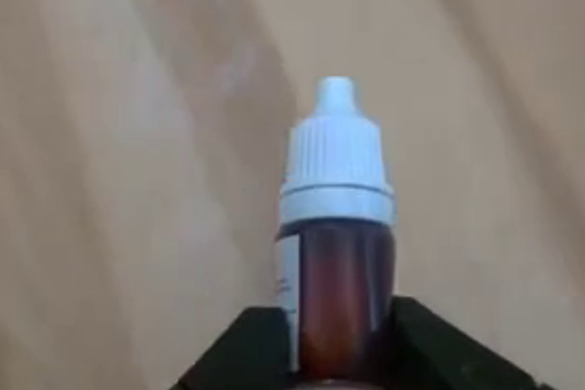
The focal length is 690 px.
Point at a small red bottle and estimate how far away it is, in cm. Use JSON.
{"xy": [335, 238], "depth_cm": 9.5}
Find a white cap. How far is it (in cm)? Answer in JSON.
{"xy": [335, 185], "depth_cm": 9.8}
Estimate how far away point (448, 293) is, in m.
0.129
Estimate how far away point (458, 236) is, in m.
0.134
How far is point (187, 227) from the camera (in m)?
0.132
